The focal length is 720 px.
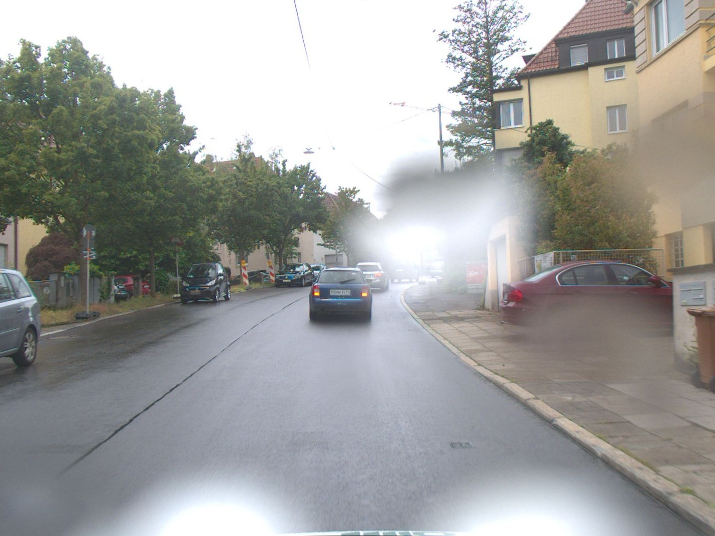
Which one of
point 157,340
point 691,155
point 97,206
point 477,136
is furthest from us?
point 477,136

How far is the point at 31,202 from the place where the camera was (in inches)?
897

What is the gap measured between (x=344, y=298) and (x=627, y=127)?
3064 cm

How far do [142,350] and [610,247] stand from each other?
402 inches

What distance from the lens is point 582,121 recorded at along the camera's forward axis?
44881mm

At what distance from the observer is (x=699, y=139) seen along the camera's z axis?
16.8 metres

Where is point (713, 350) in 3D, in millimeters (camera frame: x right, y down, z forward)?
(4042, 895, 8172)

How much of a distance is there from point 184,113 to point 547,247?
1779 cm

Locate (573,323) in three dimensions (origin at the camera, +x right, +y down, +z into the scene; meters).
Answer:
(4.03, 0.99, 13.45)

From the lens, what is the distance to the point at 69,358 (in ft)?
41.9

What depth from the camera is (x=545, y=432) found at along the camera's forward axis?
6613 millimetres

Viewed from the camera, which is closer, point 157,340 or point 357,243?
point 157,340

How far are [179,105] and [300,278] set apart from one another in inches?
692

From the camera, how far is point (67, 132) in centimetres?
2157

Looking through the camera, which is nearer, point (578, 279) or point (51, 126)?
point (578, 279)

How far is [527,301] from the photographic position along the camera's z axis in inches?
535

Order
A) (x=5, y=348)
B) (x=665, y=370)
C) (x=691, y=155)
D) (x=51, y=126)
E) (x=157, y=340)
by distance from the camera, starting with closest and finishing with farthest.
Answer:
(x=665, y=370) < (x=5, y=348) < (x=157, y=340) < (x=691, y=155) < (x=51, y=126)

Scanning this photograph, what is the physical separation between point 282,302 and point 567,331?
1502cm

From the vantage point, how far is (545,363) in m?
10.6

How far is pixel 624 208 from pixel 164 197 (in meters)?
17.7

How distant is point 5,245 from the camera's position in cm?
3403

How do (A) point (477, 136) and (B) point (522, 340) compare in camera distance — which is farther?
(A) point (477, 136)

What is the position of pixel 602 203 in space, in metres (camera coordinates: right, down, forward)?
(5.61, -1.43, 16.51)
